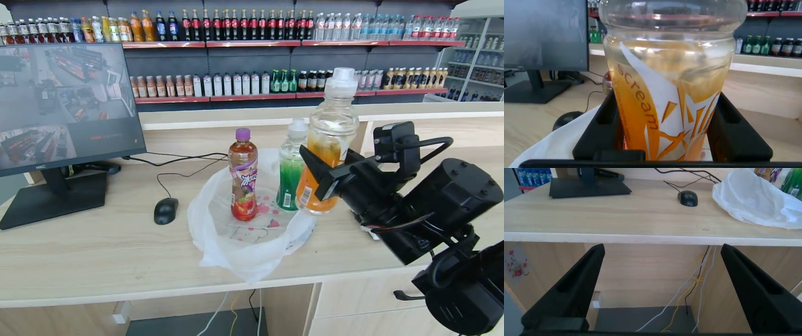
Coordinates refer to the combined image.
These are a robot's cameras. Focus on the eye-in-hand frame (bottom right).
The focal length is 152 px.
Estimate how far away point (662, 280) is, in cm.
104.3
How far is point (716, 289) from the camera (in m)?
0.857
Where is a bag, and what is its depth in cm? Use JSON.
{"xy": [756, 198], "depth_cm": 33.7}
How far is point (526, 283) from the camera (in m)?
0.393
